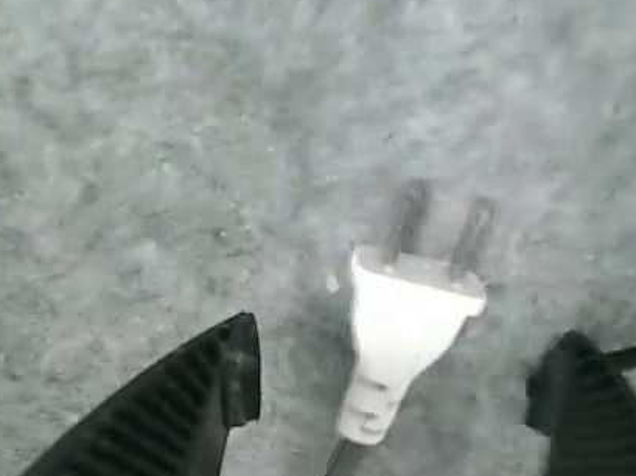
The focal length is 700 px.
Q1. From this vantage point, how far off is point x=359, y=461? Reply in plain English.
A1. Roughly 0.157 m.

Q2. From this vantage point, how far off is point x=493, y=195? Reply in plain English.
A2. Roughly 0.126 m.

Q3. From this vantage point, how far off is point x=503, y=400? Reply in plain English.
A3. Roughly 0.148 m.

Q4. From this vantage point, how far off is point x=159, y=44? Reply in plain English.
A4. Roughly 0.115 m.

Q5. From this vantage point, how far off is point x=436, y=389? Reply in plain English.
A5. Roughly 0.147 m.

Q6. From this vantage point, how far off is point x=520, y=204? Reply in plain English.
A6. Roughly 0.126 m.

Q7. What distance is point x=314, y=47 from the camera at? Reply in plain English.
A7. It's roughly 0.115 m from the lens.

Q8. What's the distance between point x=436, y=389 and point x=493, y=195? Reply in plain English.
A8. That's roughly 0.045 m.

